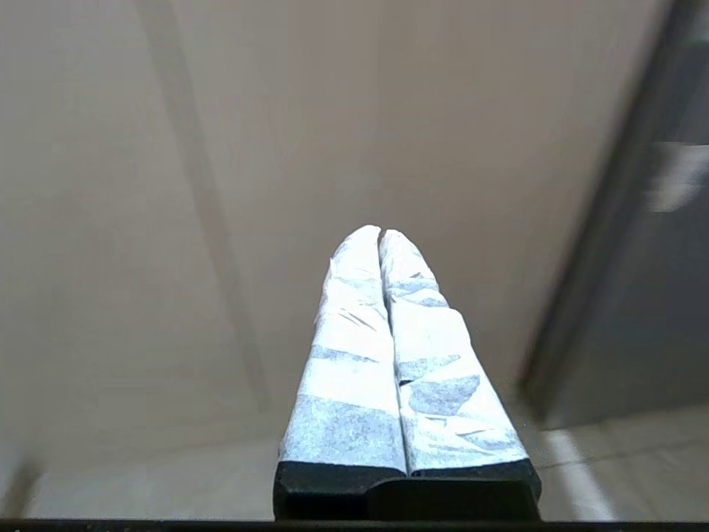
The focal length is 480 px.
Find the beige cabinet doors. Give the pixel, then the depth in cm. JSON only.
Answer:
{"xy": [46, 222], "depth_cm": 61.6}

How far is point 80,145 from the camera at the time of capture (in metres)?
0.553

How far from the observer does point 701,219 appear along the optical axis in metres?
0.688

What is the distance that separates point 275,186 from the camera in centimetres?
64.0

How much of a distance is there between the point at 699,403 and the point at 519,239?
0.757m

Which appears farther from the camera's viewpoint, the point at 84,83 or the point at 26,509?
the point at 26,509

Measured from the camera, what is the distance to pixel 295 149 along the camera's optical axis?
607 mm

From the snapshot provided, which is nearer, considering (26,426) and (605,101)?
(605,101)

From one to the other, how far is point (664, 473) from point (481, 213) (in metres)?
0.769

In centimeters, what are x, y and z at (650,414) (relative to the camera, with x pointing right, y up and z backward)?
(68.4, -34.5, -115.1)

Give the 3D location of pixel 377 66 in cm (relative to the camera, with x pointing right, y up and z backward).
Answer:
(2.5, 22.5, -55.0)

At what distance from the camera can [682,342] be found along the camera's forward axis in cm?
92.3

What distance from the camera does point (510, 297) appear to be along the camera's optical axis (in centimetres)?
88.3

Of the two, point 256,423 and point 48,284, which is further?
point 256,423

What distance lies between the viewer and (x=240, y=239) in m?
0.691

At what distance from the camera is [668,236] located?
2.297 ft

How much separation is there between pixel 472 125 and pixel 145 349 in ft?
2.068

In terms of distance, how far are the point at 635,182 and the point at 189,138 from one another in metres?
0.601
